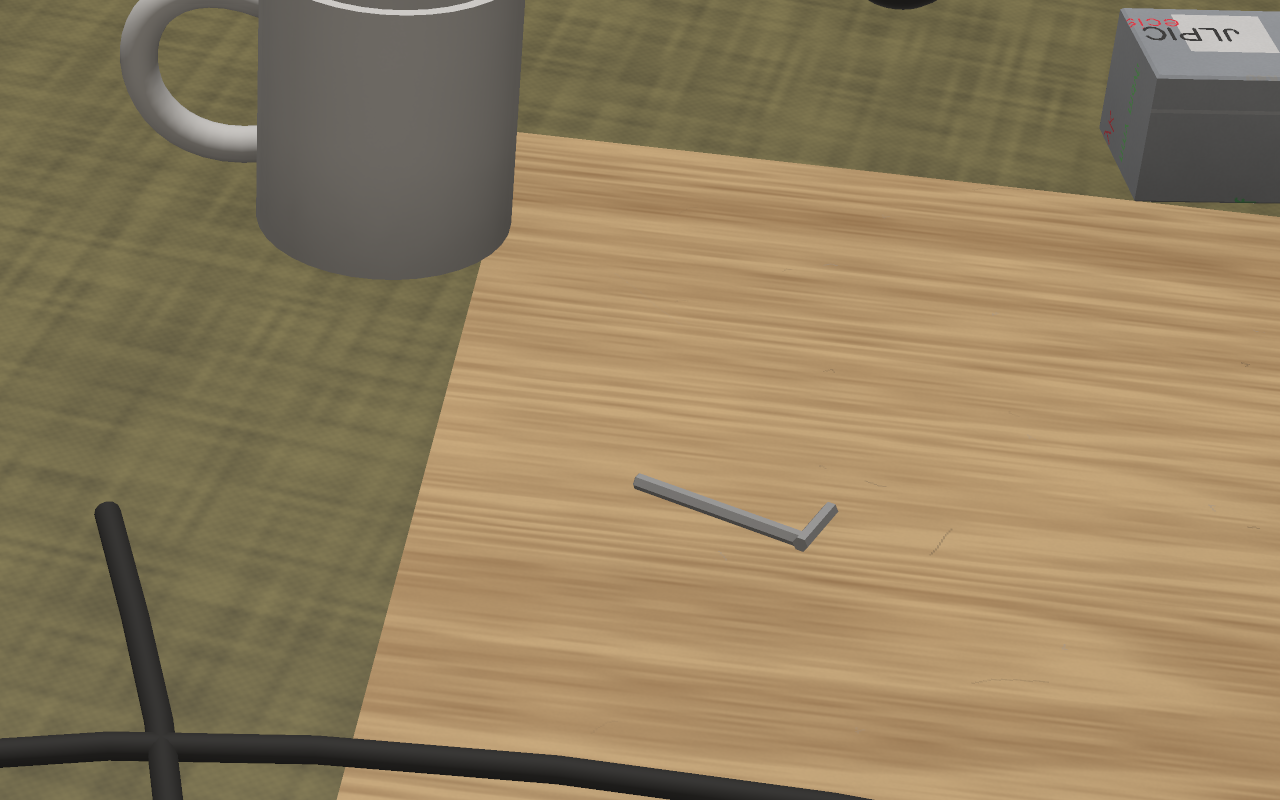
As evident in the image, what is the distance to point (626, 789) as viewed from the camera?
652 mm

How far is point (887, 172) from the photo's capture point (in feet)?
2.947

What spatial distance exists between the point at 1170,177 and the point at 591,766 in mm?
318

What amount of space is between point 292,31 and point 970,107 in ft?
0.773

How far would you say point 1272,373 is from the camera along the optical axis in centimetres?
81.9

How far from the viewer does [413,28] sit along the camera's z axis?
0.785m

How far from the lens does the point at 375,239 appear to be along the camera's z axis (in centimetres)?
81.7

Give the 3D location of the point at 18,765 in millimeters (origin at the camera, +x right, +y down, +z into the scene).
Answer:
(-129, 76, 645)

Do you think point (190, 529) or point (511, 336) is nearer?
point (190, 529)

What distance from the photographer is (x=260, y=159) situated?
2.724 ft

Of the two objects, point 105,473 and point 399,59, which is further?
point 399,59

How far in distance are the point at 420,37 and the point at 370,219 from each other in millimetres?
54

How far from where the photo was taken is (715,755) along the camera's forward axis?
668 mm

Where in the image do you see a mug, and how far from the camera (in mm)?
(362, 126), 799 mm

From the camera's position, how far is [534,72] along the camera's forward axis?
0.934m

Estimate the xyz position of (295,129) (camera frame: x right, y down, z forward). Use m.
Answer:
(-0.089, -0.070, 0.809)

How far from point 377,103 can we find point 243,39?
0.508ft
